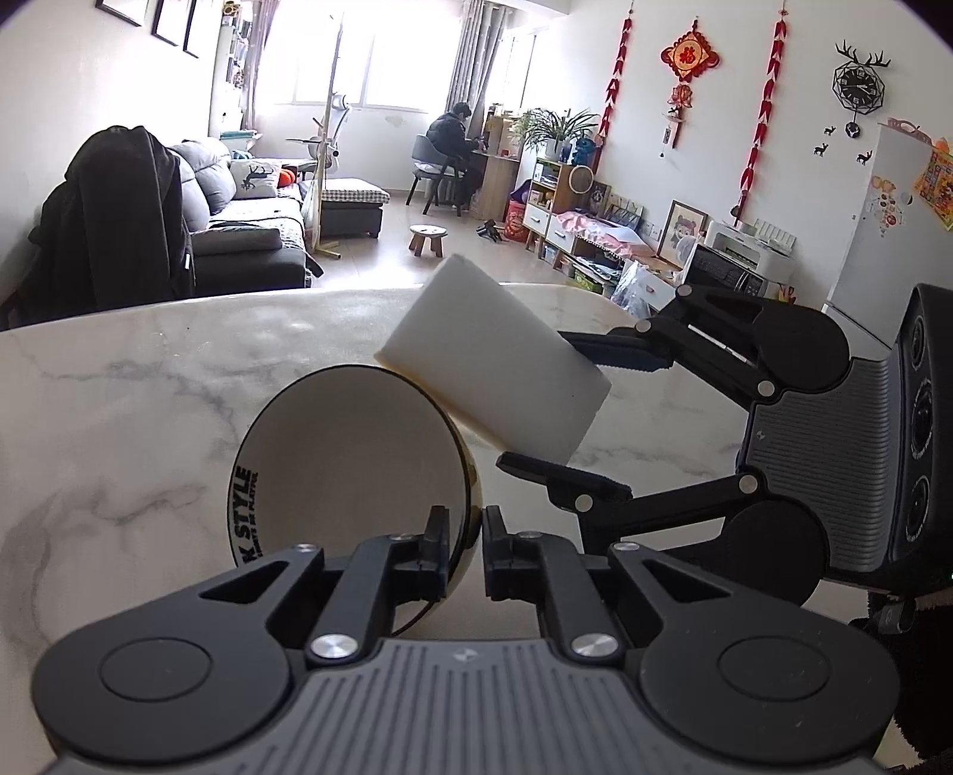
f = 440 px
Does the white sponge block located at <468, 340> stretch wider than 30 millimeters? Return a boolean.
true
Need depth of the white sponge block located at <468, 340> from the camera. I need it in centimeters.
18.6 centimeters
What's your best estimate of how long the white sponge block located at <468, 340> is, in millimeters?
98 millimeters
